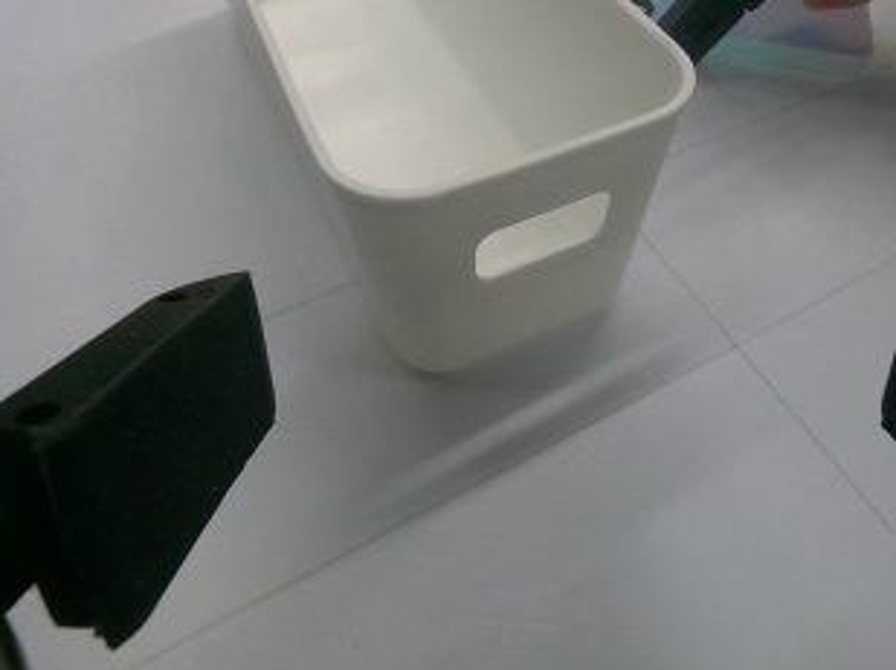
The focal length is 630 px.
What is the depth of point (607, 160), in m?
0.156
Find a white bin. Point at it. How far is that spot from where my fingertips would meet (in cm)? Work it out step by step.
Where the fingertips would meet: pixel (564, 321), depth ≈ 10.8 cm
White bin: pixel (488, 108), depth ≈ 28.6 cm
Ahead = object depth − fingertip depth = 28.6 − 10.8 = 17.8 cm
Right of the fingertips ≈ -2.7 cm
Down from the fingertips ≈ -10.5 cm
Total distance = √(ahead² + right² + down²) = √(17.8² + (-2.7)² + (-10.5)²) = 20.8 cm
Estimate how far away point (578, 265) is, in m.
0.194
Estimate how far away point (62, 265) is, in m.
0.239
